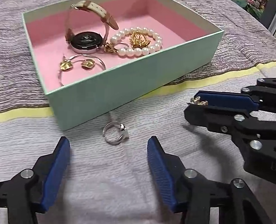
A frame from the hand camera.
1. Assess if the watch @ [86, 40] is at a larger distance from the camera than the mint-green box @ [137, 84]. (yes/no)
Yes.
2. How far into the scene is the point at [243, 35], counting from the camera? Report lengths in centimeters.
29.5
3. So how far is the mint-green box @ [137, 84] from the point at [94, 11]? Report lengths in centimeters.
9.1
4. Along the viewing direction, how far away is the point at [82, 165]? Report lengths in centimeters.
11.8
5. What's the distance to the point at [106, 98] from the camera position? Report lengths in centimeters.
13.2
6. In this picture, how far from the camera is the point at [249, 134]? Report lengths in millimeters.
93
